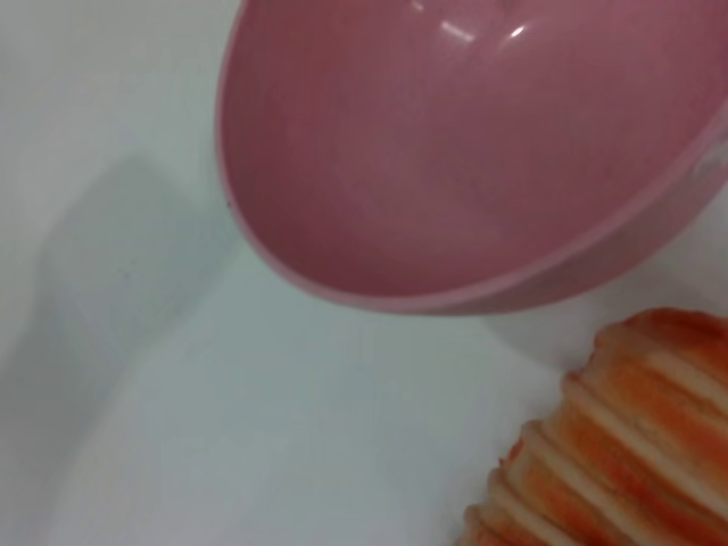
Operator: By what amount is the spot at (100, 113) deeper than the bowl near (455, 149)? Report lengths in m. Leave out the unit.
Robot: 0.120
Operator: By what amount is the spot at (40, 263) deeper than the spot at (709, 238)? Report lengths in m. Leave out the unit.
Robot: 0.124
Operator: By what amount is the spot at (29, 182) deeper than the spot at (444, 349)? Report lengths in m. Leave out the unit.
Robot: 0.141
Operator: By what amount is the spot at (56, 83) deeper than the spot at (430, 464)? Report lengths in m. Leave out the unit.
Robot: 0.192
